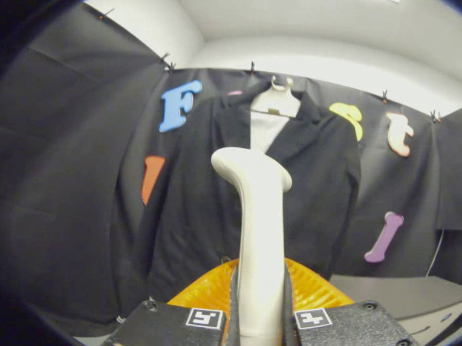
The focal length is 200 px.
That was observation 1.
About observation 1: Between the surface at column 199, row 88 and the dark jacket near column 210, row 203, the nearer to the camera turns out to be the dark jacket near column 210, row 203.
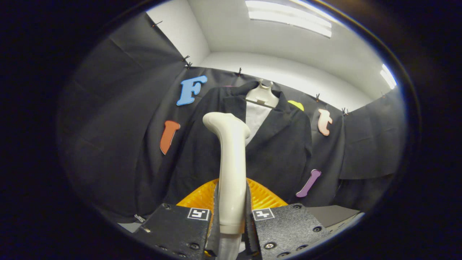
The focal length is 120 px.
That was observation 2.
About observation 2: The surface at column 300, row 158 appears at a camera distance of 31 centimetres.
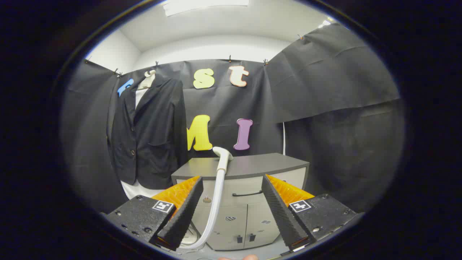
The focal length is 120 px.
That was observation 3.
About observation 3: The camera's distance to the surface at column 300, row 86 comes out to 65 centimetres.
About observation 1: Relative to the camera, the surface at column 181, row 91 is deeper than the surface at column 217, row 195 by 68 centimetres.
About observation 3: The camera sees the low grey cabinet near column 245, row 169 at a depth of 43 centimetres.
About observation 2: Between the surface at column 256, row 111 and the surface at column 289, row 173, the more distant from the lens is the surface at column 256, row 111.
